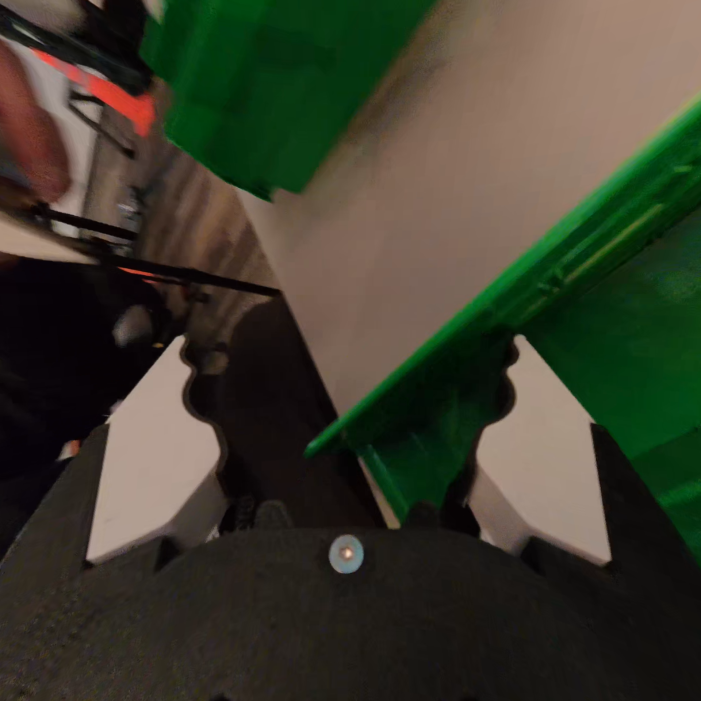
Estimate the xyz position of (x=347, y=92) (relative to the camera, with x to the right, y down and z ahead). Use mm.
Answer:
(-3, -221, 252)

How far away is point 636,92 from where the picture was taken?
15.3 cm

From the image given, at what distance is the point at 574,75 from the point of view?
0.169 m

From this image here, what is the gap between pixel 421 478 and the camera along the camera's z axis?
0.609 feet

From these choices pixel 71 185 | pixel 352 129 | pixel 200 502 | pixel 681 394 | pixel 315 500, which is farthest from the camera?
pixel 315 500

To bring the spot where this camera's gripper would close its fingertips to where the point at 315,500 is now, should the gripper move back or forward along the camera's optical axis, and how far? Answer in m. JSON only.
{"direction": "forward", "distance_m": 0.159}

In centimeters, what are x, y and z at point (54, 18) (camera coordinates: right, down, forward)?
(-12.9, -14.5, 12.9)

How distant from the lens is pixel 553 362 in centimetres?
17.2

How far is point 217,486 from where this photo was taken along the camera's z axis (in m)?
0.066

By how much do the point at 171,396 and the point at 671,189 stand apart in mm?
178

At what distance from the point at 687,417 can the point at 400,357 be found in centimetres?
15.8

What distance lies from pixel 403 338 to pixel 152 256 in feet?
10.078

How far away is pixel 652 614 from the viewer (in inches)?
1.82

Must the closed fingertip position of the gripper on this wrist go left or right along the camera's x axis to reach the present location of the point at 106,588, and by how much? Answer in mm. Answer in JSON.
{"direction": "left", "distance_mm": 41}

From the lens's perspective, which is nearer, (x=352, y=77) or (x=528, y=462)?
(x=528, y=462)

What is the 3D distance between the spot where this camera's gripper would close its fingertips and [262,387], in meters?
0.252

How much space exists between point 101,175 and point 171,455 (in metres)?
5.411

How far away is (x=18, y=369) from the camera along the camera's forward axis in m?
0.294

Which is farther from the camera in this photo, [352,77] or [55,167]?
[352,77]

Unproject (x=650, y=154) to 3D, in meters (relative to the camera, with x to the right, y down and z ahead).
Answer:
(0.080, -0.052, 0.079)

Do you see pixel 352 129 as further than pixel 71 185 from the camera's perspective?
Yes

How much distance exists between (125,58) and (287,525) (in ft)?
7.413

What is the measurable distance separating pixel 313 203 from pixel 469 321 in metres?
0.259

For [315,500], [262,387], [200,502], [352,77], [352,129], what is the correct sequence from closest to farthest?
[200,502] → [352,77] → [352,129] → [315,500] → [262,387]

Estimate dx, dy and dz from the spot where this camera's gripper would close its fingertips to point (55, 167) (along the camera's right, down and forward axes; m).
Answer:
(-0.157, -0.082, 0.003)

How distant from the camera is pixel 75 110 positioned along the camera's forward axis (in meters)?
2.667

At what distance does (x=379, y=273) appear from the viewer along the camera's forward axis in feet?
0.840
